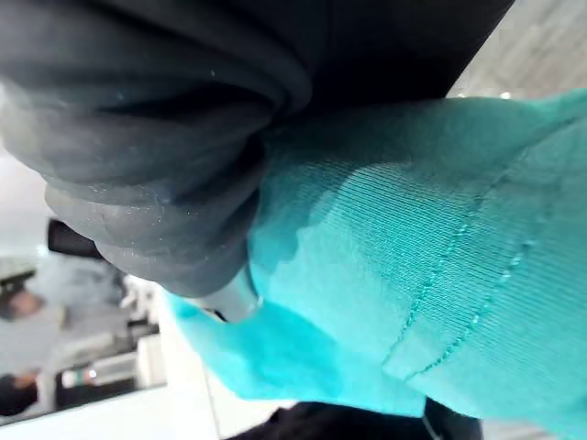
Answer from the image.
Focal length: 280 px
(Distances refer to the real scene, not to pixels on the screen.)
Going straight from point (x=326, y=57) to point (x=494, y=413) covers 89 mm.
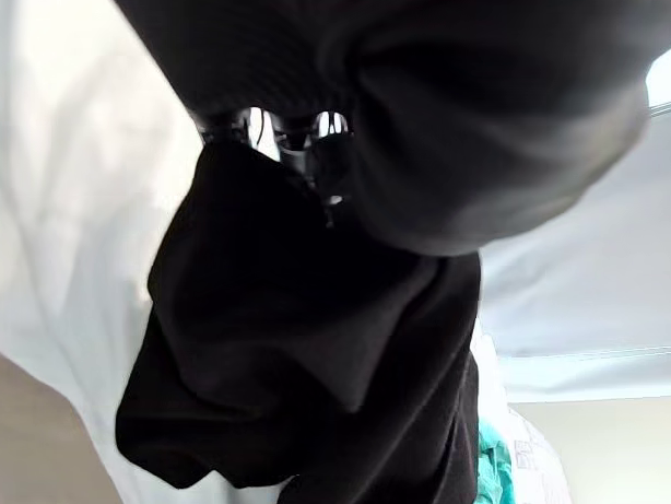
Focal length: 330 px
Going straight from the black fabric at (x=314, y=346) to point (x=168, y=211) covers 112 mm.
